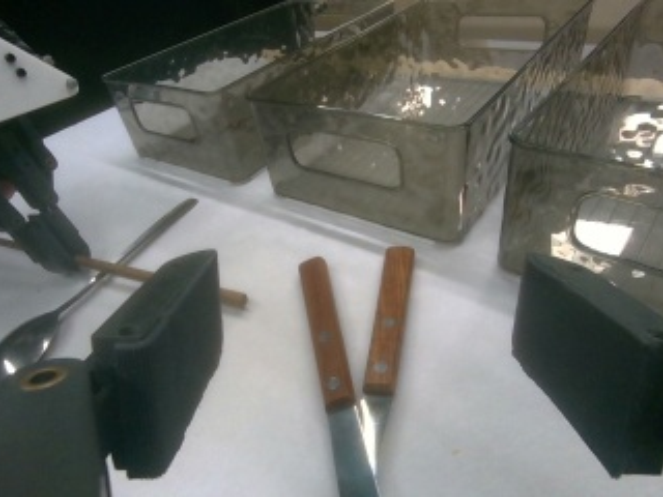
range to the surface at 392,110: 42.9 cm
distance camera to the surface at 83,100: 60.0 cm
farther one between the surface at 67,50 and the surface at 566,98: The surface at 67,50
